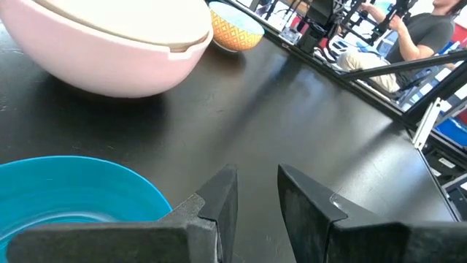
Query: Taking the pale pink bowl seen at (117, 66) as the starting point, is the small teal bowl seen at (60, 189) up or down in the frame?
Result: down
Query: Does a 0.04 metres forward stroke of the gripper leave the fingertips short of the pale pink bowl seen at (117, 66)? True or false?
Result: True
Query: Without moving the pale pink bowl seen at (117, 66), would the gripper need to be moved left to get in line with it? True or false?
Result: True
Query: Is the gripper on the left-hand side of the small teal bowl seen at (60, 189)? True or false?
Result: False
